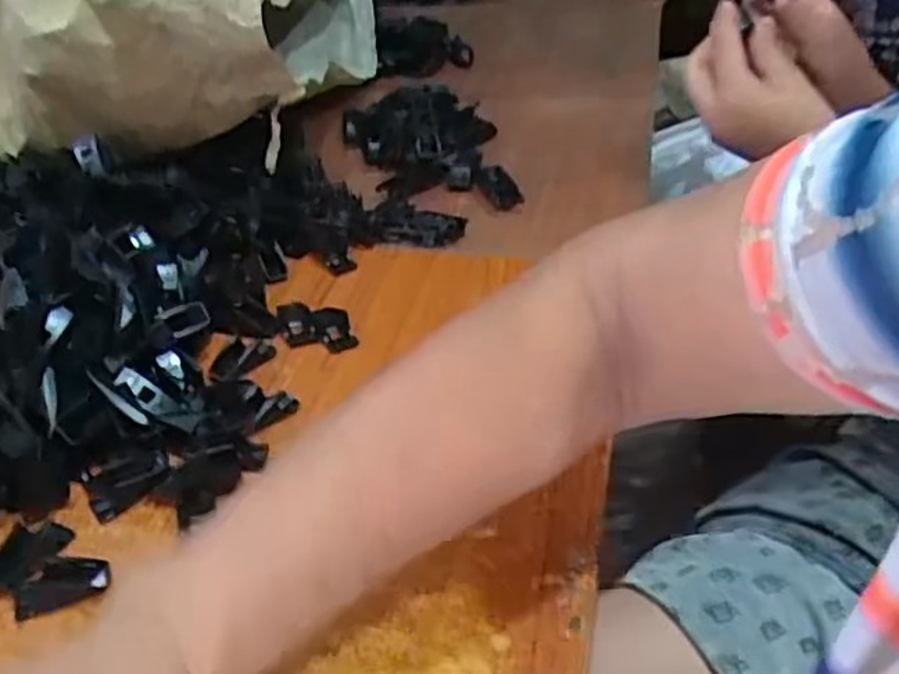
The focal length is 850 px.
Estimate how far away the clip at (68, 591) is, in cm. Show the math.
Opposite edges: (13, 598), (110, 565)
Actual span: about 4.4 cm
Span in pixels = sqrt((110 - 13)^2 + (598 - 565)^2) = 102 px
Distance from the camera = focal length * actual span / span in pixels = 850 * 4.4 / 102 = 36.7 cm
